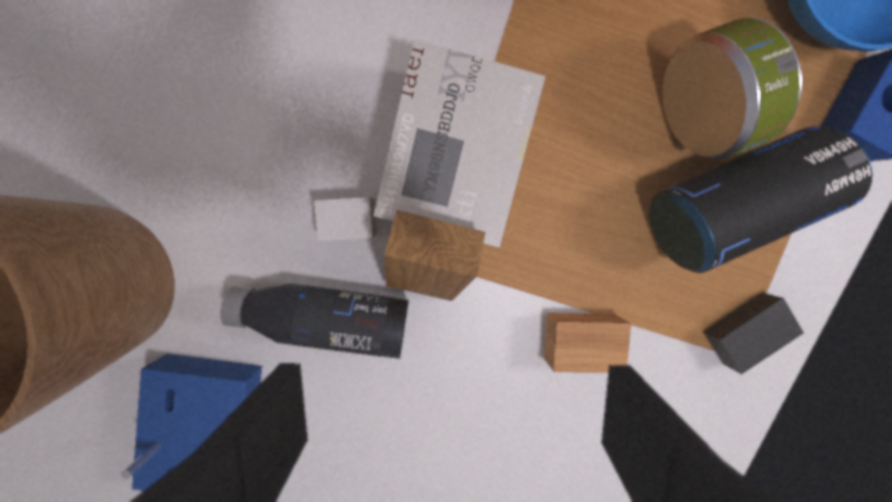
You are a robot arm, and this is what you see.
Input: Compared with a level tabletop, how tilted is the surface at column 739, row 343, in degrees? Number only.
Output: 0
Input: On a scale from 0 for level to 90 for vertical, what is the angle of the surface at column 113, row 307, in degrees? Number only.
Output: 85
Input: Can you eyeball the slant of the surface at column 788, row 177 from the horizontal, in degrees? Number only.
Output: 25
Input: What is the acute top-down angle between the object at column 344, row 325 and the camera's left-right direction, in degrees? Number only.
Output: 9
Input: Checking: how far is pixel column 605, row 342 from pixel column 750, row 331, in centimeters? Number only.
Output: 12.2
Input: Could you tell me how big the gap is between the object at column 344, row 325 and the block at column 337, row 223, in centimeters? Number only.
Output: 3.6
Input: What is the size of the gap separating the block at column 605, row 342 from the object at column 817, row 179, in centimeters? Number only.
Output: 5.7
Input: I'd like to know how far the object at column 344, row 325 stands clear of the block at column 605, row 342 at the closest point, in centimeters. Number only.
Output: 11.5
